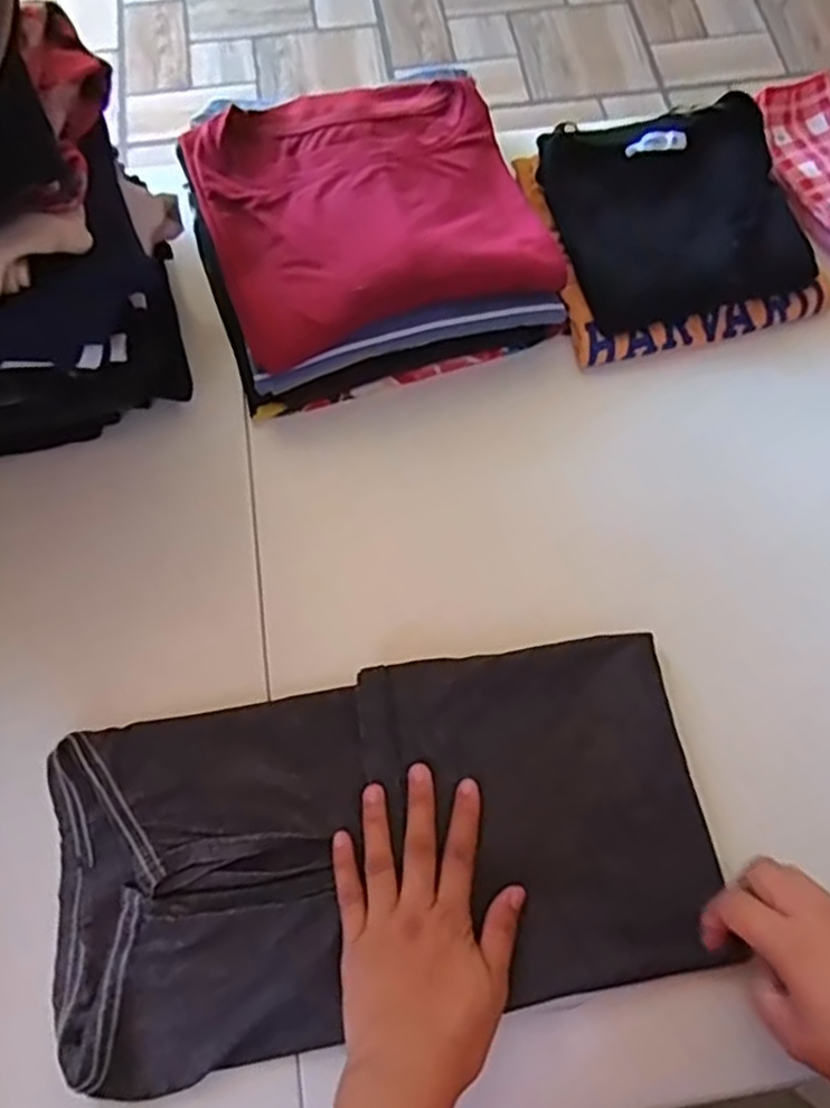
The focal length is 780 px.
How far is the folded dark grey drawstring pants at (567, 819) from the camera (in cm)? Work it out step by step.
Edge pixels: (55, 948), (701, 806)
True span ~ 40.0 cm
Span in pixels = sqrt((701 - 55)**2 + (948 - 806)**2) = 661 px
Distance from the camera = focal length * true span / span in pixels = 780 * 40.0 / 661 = 47.2 cm
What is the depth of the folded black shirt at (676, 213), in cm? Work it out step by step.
Edge pixels: (561, 244), (783, 189)
True span ~ 18.2 cm
Span in pixels = sqrt((783 - 561)**2 + (244 - 189)**2) = 229 px
Distance from the camera = focal length * true span / span in pixels = 780 * 18.2 / 229 = 62.0 cm
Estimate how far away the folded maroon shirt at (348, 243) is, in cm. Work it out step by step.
Edge pixels: (218, 265), (517, 182)
True span ~ 22.9 cm
Span in pixels = sqrt((517 - 218)**2 + (265 - 182)**2) = 310 px
Distance from the camera = focal length * true span / span in pixels = 780 * 22.9 / 310 = 57.6 cm
